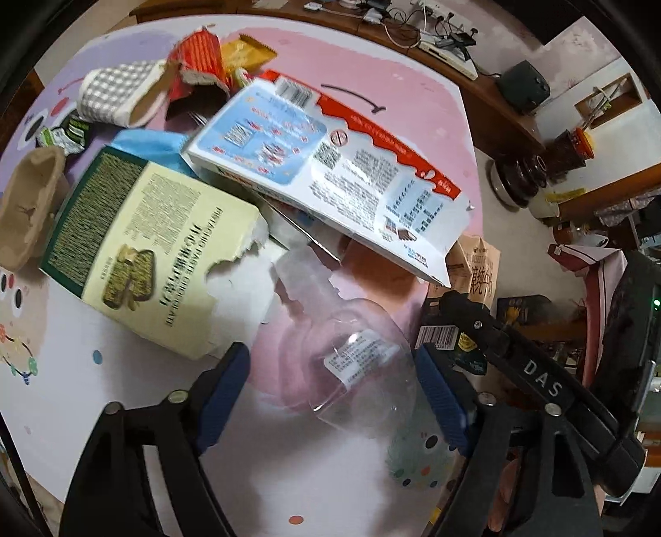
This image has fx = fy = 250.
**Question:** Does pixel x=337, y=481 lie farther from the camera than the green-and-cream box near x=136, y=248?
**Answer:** yep

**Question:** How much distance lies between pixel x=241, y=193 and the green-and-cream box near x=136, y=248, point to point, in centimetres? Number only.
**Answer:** 6.8

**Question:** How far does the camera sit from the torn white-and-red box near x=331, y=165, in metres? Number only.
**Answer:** 0.136

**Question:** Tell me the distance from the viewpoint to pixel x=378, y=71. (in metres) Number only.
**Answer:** 0.225

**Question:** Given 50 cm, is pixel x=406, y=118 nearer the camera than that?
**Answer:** yep

